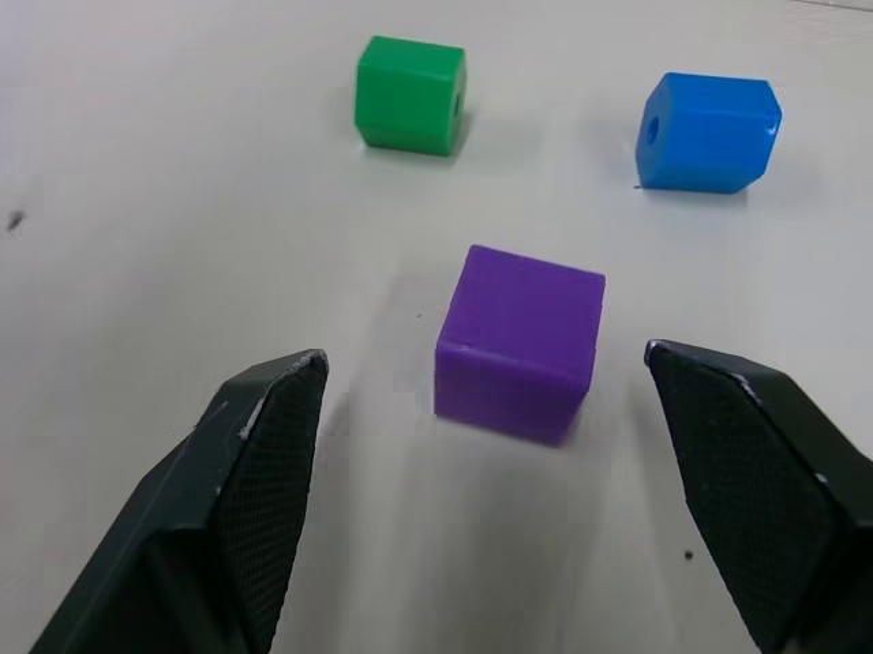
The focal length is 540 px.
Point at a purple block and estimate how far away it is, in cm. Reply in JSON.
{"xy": [520, 344], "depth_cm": 9.8}
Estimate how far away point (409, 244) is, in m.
0.147
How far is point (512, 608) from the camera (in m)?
0.095
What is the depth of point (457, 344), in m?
0.098
